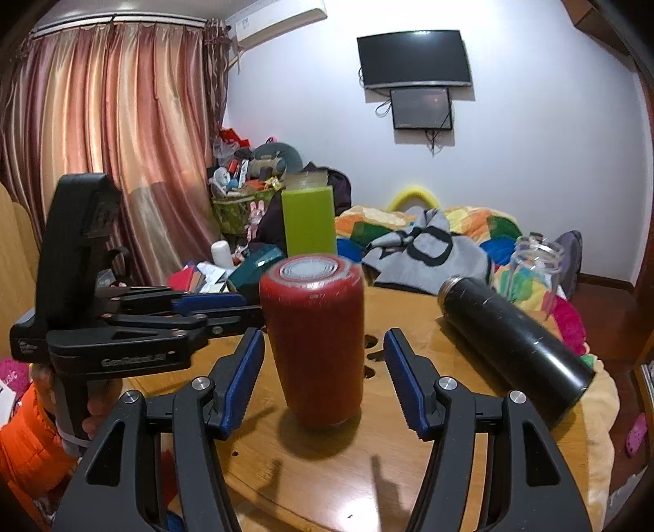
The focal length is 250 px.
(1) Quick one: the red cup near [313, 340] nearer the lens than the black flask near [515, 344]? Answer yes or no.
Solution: Yes.
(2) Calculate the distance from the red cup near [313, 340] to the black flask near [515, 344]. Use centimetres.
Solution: 17.6 centimetres.
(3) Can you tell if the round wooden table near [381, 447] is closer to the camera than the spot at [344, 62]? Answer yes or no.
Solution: Yes.
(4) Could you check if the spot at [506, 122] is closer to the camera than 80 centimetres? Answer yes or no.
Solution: No.
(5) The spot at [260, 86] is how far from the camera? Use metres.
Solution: 1.755 metres.
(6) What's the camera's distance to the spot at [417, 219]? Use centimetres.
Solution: 66.9 centimetres.
